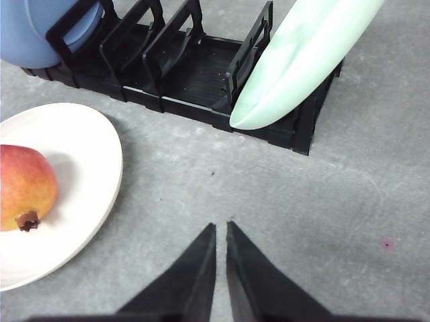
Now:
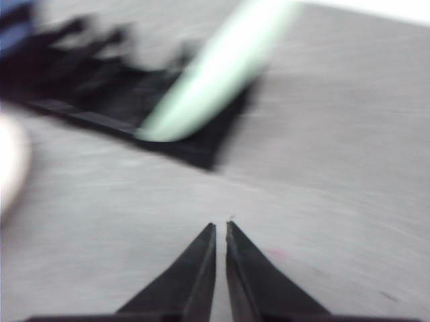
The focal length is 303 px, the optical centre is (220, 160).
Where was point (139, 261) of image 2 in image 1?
hidden
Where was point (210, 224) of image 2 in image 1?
on the gripper
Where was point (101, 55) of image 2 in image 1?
[183, 27]
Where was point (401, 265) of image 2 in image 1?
out of view
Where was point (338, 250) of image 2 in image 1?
out of view
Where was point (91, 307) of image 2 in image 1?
hidden
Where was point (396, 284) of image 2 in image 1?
out of view
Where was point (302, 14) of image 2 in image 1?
out of view
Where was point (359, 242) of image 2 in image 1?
out of view
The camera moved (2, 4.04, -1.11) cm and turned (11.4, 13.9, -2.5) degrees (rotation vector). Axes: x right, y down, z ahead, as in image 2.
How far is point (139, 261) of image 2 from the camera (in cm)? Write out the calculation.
Match in image 1: hidden, so can't triangulate
Depth by eye ≈ 24.3 cm
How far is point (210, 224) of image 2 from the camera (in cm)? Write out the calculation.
Match in image 1: it moves with the camera, so can't triangulate
Depth by eye ≈ 12.7 cm
